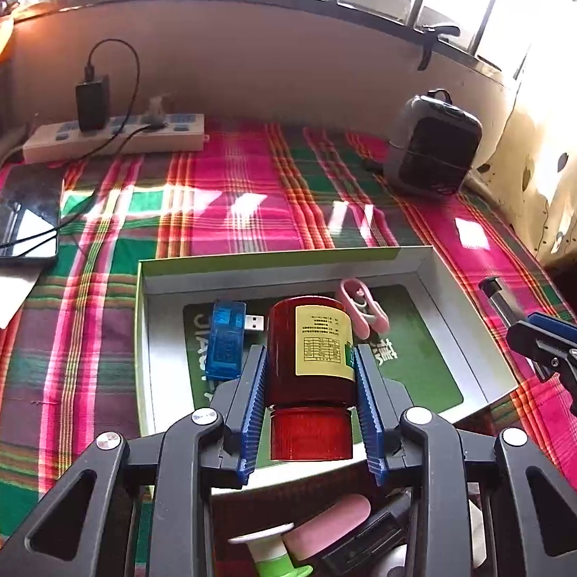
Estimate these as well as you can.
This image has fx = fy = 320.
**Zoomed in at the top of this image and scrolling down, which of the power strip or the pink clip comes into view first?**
The power strip

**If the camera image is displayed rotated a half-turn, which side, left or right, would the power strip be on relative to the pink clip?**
Right

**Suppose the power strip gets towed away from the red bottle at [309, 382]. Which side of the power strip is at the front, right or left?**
Left

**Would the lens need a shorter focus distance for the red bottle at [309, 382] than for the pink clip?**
Yes

